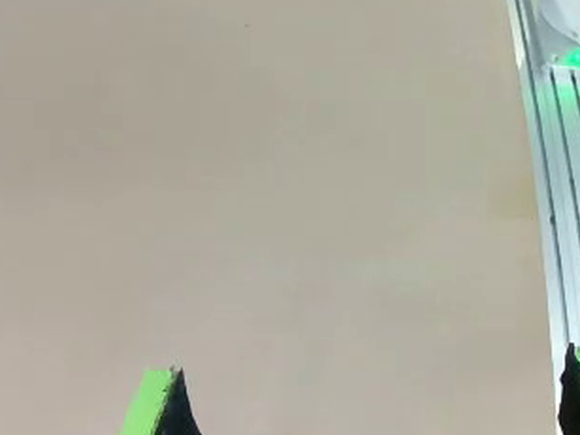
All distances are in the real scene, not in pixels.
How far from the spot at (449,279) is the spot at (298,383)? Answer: 5.5 in
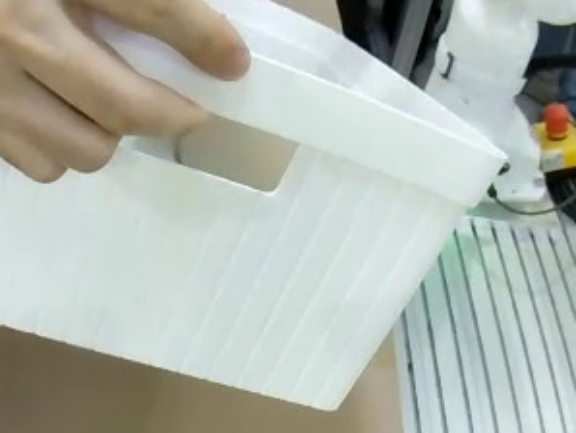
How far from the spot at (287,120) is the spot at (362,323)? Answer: 4.6 in
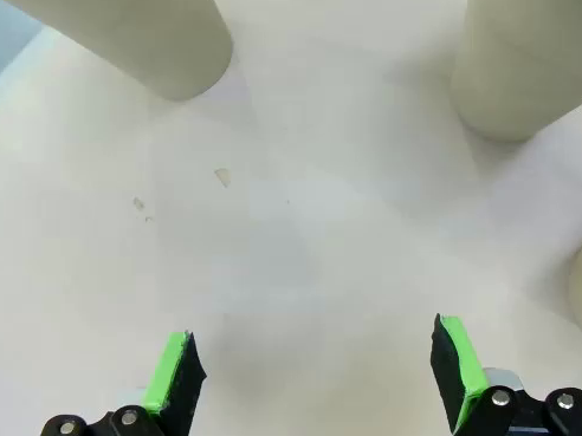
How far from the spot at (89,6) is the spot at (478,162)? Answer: 8.5 in
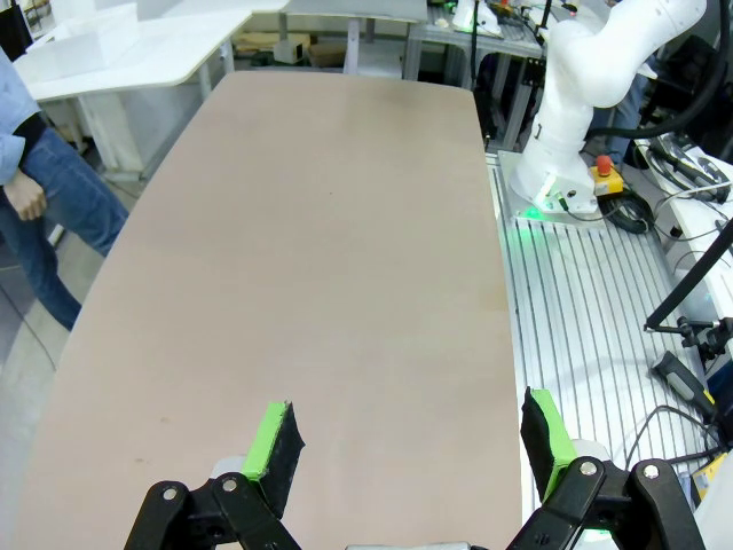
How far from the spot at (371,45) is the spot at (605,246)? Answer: 72.8 in
